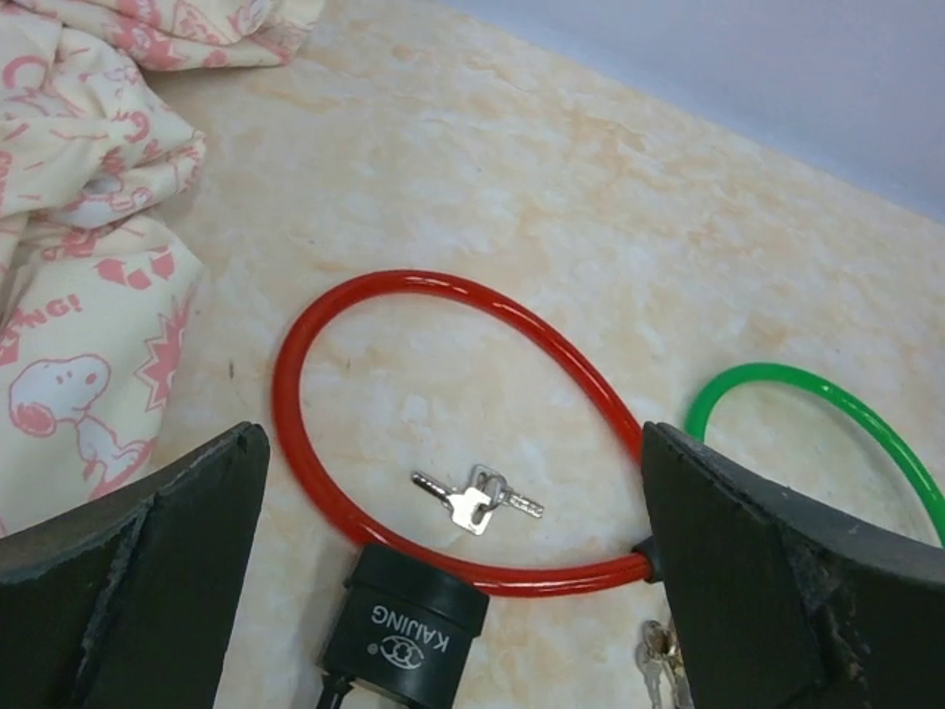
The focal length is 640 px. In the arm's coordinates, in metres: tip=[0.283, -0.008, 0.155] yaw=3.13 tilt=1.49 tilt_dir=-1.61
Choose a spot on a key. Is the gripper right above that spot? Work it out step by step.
Key: at (471, 505)
Where the gripper would land: (326, 593)
Error right in the picture ≈ 0.064 m
Error up in the picture ≈ 0.047 m
Picture right, in the arm's axes = (cos(yaw), sin(yaw)) = (cos(3.13), sin(3.13)) = (-1.000, 0.012)
Picture up, in the arm's axes = (-sin(yaw), cos(yaw)) = (-0.012, -1.000)
Move = error right · picture right + error up · picture up = 0.064 · (-1.000, 0.012) + 0.047 · (-0.012, -1.000) = (-0.065, -0.046) m
Target = tip + move = (0.283, -0.008) + (-0.065, -0.046) = (0.218, -0.054) m
Length of the move = √((-0.065)² + (-0.046)²) = 0.080 m
Lined up (within 0.02 m)? 0.080 ≥ 0.02, so no
